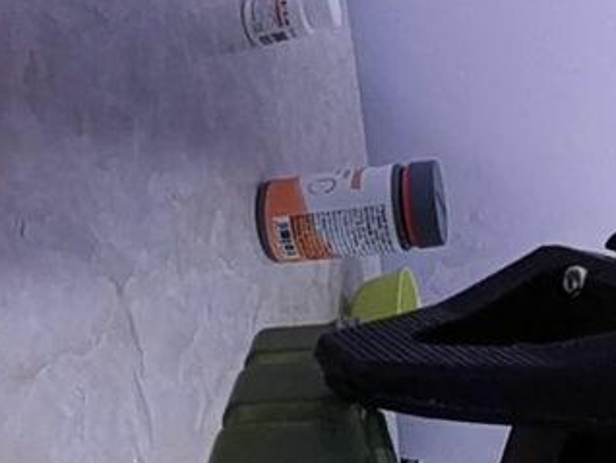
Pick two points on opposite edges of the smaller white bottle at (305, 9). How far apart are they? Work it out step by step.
Real size ≈ 6.4 cm
Endpoints: (245, 26), (340, 0)
Apparent size = √((340 - 245)² + (26 - 0)²) = 98 px
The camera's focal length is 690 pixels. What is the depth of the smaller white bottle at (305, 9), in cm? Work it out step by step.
Depth = focal length × real size / apparent size = 690 × 6.4 / 98 = 45.1 cm
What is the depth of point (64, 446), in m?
0.218
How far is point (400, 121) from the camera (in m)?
0.804
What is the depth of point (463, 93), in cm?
78.1
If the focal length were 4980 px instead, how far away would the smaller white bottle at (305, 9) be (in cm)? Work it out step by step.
Depth = focal length × real size / apparent size = 4980 × 6.4 / 98 = 325.2 cm
